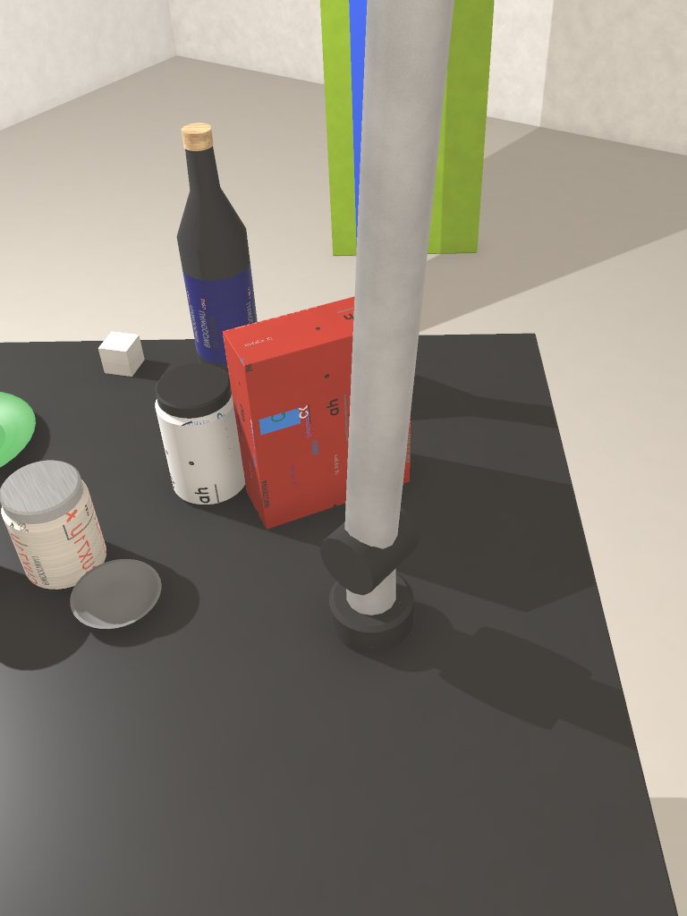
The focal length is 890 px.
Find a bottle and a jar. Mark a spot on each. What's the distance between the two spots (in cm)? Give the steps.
Bottle: at (213, 252), depth ≈ 94.2 cm
Jar: at (199, 433), depth ≈ 84.7 cm
Difference across the image ≈ 19.4 cm
Depth difference = 94.2 - 84.7 = 9.5 cm
Distance = √(difference across the image² + depth difference²) = √(19.4² + 9.5²) = 21.6 cm
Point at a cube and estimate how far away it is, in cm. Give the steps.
Location: (121, 353)
Edges: (98, 351), (143, 356)
Apparent span = √((143 - 98)² + (356 - 351)²) = 45 px
Real span ≈ 5.5 cm
Depth = focal length × real span / apparent span = 890 × 5.5 / 45 = 108.8 cm
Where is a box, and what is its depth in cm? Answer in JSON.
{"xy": [294, 409], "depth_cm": 80.6}
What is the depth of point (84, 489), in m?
0.81
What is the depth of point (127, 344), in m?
1.08
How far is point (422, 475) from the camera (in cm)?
93.8
